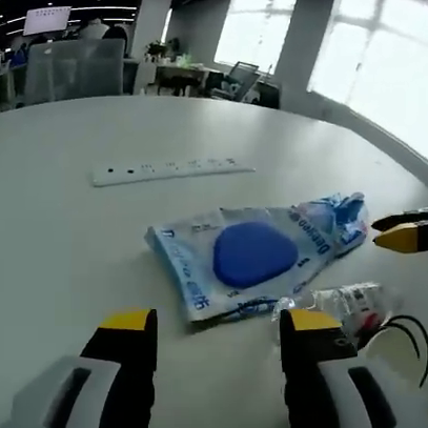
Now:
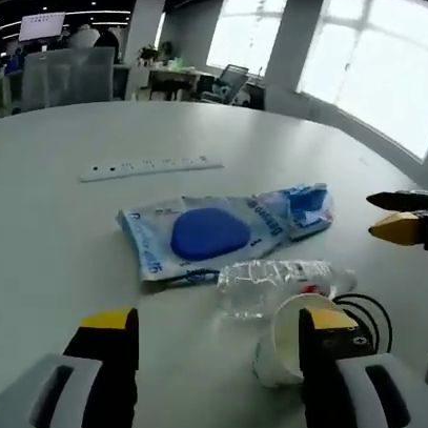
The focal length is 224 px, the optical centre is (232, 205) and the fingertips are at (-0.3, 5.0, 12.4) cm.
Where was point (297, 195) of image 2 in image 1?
[339, 207]
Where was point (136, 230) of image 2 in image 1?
[172, 254]
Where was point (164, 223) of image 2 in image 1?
[203, 242]
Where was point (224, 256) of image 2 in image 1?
[273, 280]
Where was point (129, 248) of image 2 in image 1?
[165, 275]
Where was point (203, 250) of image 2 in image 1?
[250, 275]
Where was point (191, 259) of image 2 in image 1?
[238, 286]
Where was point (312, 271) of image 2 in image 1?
[372, 298]
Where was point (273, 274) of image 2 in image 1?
[340, 306]
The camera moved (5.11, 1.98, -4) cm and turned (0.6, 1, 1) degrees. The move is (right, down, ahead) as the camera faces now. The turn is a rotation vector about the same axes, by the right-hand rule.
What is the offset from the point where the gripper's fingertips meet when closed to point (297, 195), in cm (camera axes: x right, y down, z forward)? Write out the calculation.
Same point in image 1: (339, 207)
Lens distortion: too large to triangulate
Depth ≈ 35.8 cm
Right of the camera ≈ 10.7 cm
Down from the camera ≈ -1.7 cm
From the fingertips = (right, down, depth) - fingertips = (10.7, -1.7, 35.8) - (-0.3, 5.0, 12.4) = (11.0, -6.7, 23.4) cm
Would closing now pinch that exact spot? no
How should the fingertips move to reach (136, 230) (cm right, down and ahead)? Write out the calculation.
Same point in image 1: (172, 254)
Lens distortion: too large to triangulate
Depth ≈ 24.6 cm
Right of the camera ≈ -11.4 cm
Down from the camera ≈ 3.0 cm
From the fingertips = (right, down, depth) - fingertips = (-11.4, 3.0, 24.6) - (-0.3, 5.0, 12.4) = (-11.1, -2.0, 12.2) cm
Would closing now pinch that exact spot? no
